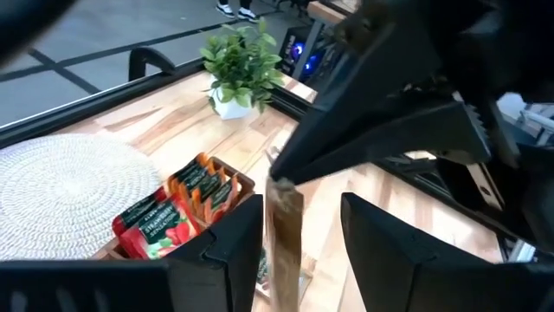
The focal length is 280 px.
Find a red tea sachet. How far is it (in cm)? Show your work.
Pixel: (124, 221)
Endpoints: (113, 230), (163, 189)
Apparent size = √((163 - 113)² + (230 - 189)²) = 65 px
Actual size ≈ 6.2 cm
Distance = focal length × actual size / apparent size = 280 × 6.2 / 65 = 26.7 cm
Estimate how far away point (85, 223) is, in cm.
30.5
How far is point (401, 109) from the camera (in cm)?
11.0
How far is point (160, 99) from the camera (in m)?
0.521
